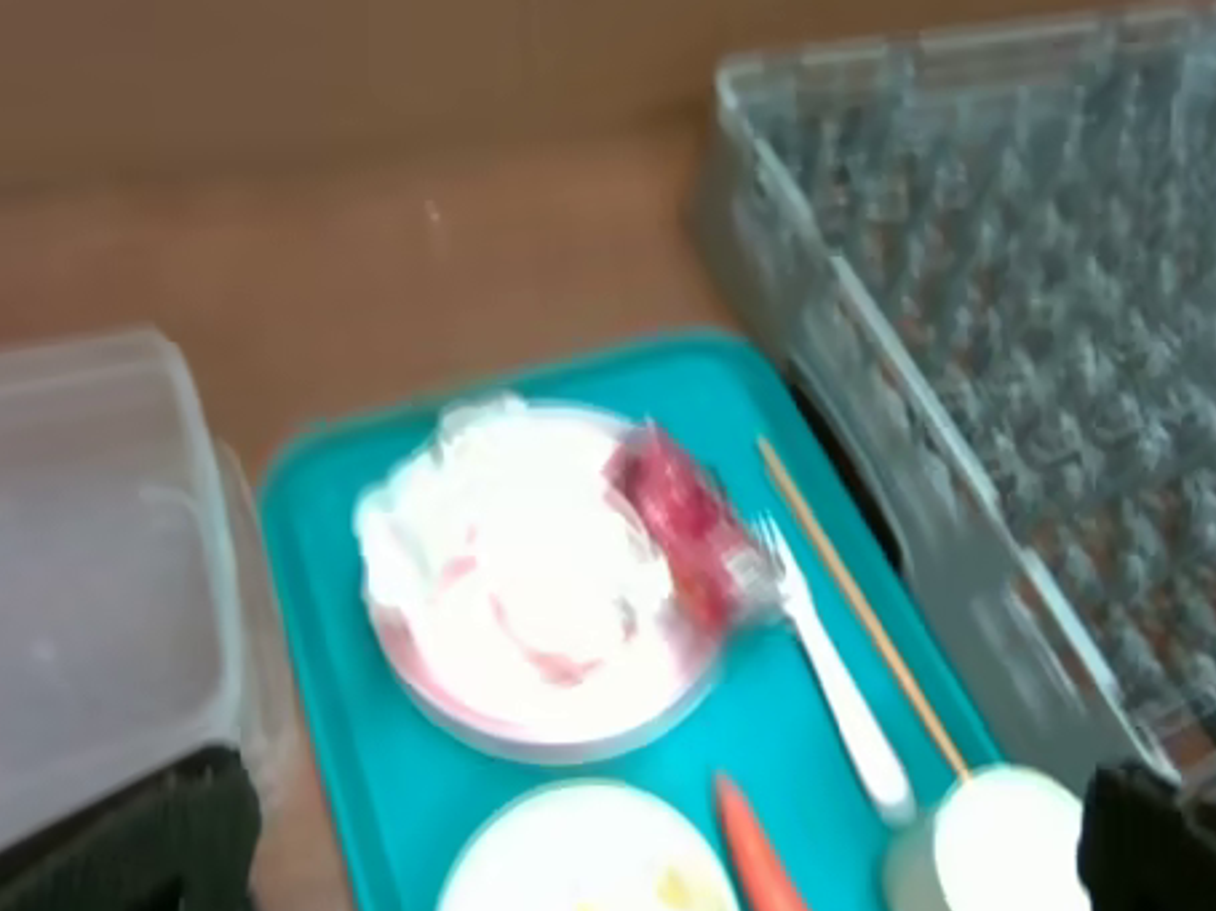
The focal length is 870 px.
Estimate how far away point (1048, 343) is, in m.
0.583
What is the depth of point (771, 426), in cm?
52.9
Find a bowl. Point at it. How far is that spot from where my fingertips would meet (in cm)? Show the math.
Where the fingertips would meet: at (661, 790), depth ≈ 9.5 cm
Bowl: at (589, 896), depth ≈ 37.0 cm
Forward = object depth − fingertip depth = 37.0 − 9.5 = 27.5 cm
Right of the fingertips ≈ -3.4 cm
Down from the fingertips ≈ 14.3 cm
Distance = √(forward² + right² + down²) = √(27.5² + (-3.4)² + 14.3²) = 31.2 cm
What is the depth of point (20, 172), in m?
0.522
